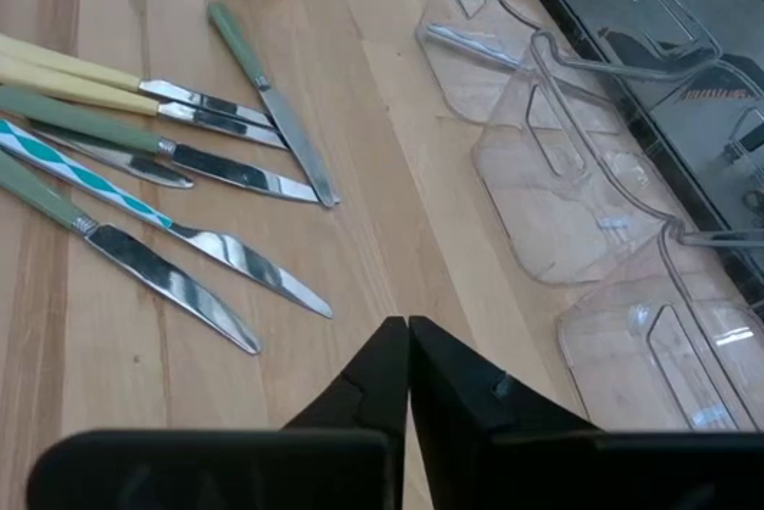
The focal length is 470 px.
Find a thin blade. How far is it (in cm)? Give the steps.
Pixel: (119, 246)
Edge pixels: (95, 231), (258, 341)
Size in the image = √((258 − 95)² + (341 − 231)²) = 197 px
Physical size ≈ 11.0 cm
Depth = focal length × physical size ÷ size in the image = 470 × 11.0 ÷ 197 = 26.2 cm
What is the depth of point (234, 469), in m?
0.035
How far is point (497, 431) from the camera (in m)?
0.058
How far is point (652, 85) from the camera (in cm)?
50.2
